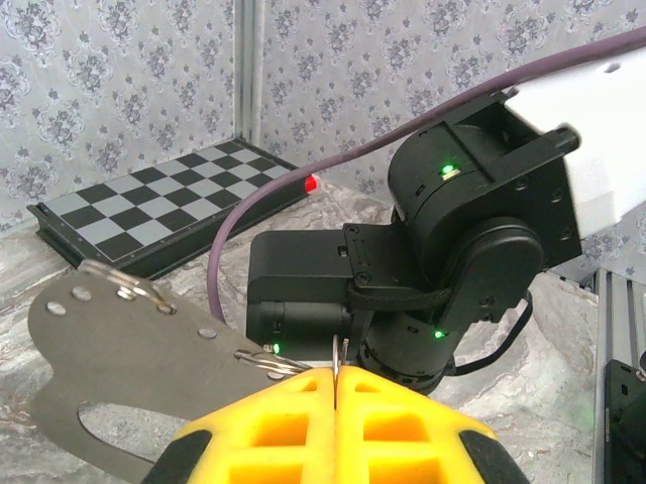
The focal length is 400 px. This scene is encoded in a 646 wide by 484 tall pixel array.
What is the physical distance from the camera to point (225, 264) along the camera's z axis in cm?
52.2

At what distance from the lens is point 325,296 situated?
0.191 m

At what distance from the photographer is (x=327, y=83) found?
0.747 meters

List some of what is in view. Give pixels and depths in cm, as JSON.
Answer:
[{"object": "black arm housing", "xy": [474, 232], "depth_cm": 15.8}, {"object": "checkered board", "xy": [151, 201], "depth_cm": 54.3}]

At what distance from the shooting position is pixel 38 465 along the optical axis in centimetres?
30.9

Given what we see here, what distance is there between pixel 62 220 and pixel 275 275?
0.431 m

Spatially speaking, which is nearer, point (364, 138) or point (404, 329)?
point (404, 329)

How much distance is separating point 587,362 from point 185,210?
54.7 cm

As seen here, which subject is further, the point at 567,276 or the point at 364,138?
the point at 364,138

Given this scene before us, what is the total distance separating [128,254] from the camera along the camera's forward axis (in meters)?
0.453

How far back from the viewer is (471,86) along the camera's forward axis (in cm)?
62.2

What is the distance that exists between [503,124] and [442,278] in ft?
0.245

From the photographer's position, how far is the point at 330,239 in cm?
20.8

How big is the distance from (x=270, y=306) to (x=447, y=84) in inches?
22.73

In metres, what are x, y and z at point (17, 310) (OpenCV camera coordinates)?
(-0.333, 0.072, 0.420)

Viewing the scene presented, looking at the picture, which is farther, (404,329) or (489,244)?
(404,329)

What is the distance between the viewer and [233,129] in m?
0.872

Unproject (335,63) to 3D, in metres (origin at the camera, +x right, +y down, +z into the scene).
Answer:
(0.014, -0.328, 0.720)
